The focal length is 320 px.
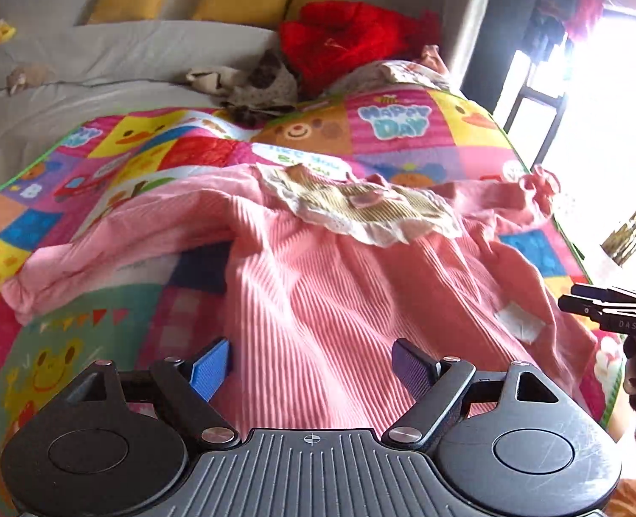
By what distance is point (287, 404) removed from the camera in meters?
0.141

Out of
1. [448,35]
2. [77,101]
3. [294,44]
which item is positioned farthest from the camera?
[294,44]

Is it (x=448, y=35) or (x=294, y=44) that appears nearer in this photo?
(x=448, y=35)

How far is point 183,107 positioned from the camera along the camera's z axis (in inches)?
28.56

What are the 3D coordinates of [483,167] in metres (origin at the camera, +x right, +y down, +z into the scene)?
(0.303, -0.167, 0.509)

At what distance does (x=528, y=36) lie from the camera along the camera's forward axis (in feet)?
5.313

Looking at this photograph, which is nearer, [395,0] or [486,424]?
[486,424]

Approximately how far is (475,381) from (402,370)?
0.053 metres

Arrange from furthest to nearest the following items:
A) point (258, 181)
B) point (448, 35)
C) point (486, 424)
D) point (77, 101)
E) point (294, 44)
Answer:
point (294, 44), point (448, 35), point (77, 101), point (258, 181), point (486, 424)

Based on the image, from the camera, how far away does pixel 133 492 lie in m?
0.035

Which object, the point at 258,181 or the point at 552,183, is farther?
the point at 552,183

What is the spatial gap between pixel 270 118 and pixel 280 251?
24.37 inches

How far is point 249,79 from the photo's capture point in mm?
902

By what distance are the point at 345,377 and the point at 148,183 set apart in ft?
1.040

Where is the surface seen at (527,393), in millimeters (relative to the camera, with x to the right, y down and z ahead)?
(64, 41, 75)

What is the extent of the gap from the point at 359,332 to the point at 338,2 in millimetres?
1223

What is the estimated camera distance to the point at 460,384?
0.257 ft

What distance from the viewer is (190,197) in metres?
0.242

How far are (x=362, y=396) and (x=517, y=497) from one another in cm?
14.6

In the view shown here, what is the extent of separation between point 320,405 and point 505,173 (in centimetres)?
54.2

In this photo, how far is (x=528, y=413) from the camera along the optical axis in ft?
0.186

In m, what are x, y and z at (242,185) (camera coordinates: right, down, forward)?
(-0.077, -0.075, 0.315)

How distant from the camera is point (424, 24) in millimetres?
889
